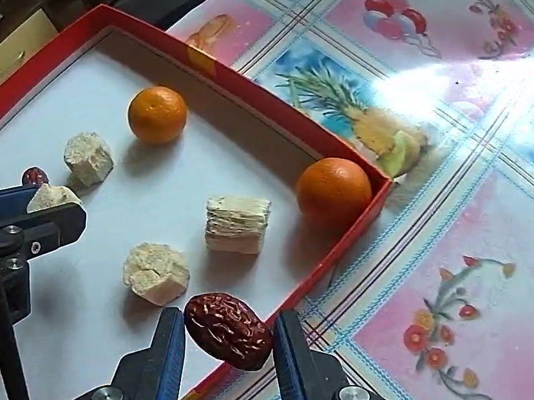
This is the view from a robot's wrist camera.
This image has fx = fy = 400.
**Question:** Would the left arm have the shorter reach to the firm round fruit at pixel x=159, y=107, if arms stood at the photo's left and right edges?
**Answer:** yes

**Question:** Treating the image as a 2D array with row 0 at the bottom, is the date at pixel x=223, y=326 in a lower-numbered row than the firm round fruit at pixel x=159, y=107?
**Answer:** yes

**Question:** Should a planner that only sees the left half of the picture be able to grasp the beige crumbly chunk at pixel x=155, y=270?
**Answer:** yes

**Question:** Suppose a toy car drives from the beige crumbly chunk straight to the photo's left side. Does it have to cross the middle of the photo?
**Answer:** no

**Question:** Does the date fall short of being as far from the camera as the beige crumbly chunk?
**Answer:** yes

